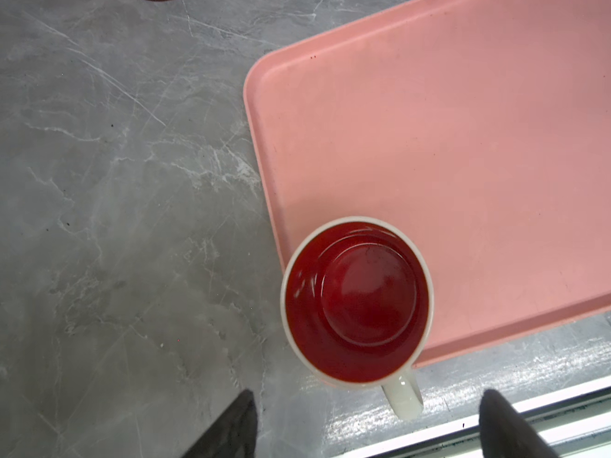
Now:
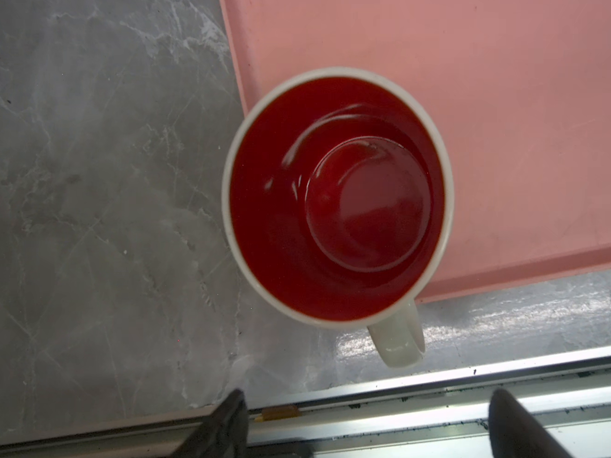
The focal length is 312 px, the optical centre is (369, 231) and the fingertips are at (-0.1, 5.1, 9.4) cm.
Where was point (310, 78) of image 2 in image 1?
[338, 223]
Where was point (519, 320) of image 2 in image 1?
[491, 375]
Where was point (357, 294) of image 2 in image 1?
[371, 362]
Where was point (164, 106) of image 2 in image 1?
[204, 224]
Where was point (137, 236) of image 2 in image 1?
[174, 330]
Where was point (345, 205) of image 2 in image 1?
[350, 297]
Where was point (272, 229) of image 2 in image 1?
[305, 319]
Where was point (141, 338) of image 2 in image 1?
[171, 424]
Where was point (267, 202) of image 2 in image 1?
[298, 304]
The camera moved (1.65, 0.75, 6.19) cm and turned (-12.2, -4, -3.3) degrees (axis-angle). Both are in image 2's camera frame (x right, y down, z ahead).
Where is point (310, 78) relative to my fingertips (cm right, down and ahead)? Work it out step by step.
Match in image 1: (338, 223)
Lens distortion: small, but non-square pixels can throw off triangulation
Estimated depth ≈ 10.7 cm
Right of the camera ≈ -2.0 cm
Down from the camera ≈ -4.9 cm
From the fingertips = (right, down, depth) - fingertips = (-2.0, -4.9, 10.7) - (-0.1, 5.1, 9.4) = (-1.9, -10.0, 1.3) cm
If I closed now, would that point be between the fingertips? no
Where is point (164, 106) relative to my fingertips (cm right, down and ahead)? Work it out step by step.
Match in image 1: (204, 224)
Lens distortion: small
With the camera's turn undone = (204, 224) rotated by (12.2, 4, 3.3) degrees = (229, 149)
Parallax in x = 229 - 164 = 65 px
Pixels from centre = 229 - 369 = -140 px
Depth = (focal length · move right - pixels from centre · move ahead) / parallax = (312 · 1.65 - (-140) · 6.19) / 65 = (514.8 - (-866.6)) / 65 = 1381.4 / 65 = 21.3 cm
Right of the camera ≈ -14.0 cm
Down from the camera ≈ -8.0 cm
From the fingertips = (right, down, depth) - fingertips = (-14.0, -8.0, 21.3) - (-0.1, 5.1, 9.4) = (-13.9, -13.1, 11.9) cm
If I closed now, would that point be between the fingertips? no
